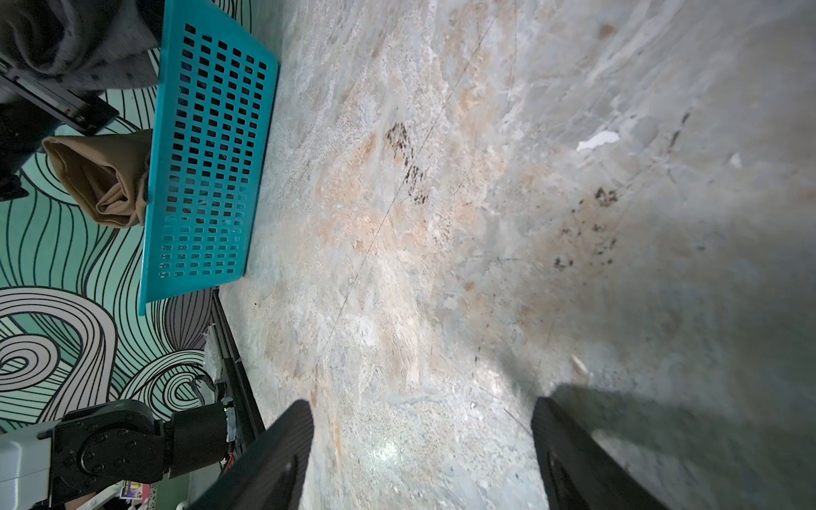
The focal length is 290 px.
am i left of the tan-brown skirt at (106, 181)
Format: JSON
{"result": false}

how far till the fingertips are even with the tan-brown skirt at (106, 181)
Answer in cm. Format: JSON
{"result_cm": 24.1}

